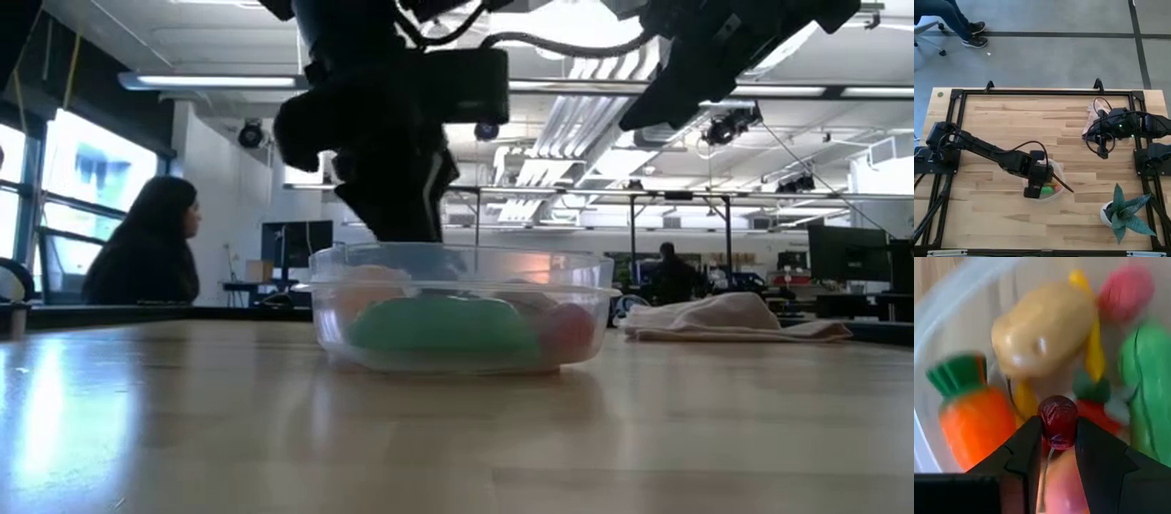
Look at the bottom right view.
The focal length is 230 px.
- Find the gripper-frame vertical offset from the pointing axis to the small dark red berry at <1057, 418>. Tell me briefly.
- Roughly 0.4 in up.
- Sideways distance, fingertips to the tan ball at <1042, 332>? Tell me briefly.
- 0.4 in left, approximately.
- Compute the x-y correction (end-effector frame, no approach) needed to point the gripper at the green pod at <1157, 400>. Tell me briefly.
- 1.9 in right and 0.4 in up.
